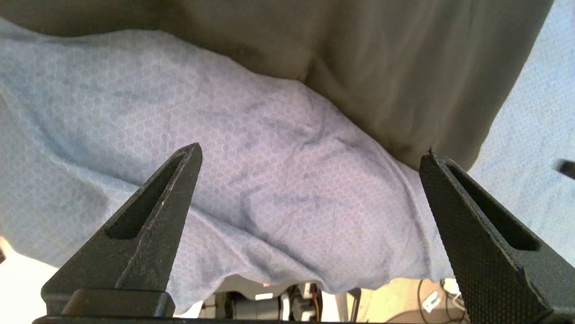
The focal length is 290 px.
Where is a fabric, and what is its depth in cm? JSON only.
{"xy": [310, 212], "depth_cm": 29.5}
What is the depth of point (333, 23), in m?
0.234
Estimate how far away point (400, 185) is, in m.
0.317
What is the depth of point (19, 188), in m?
0.237
